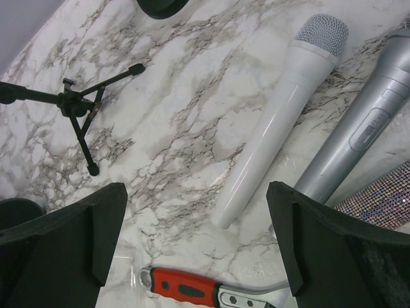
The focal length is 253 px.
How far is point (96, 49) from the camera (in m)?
0.440
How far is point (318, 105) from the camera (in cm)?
25.5
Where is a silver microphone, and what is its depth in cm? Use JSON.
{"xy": [359, 128], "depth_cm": 20.6}
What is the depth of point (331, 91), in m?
0.249
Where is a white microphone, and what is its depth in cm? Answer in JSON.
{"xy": [282, 122], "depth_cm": 24.2}
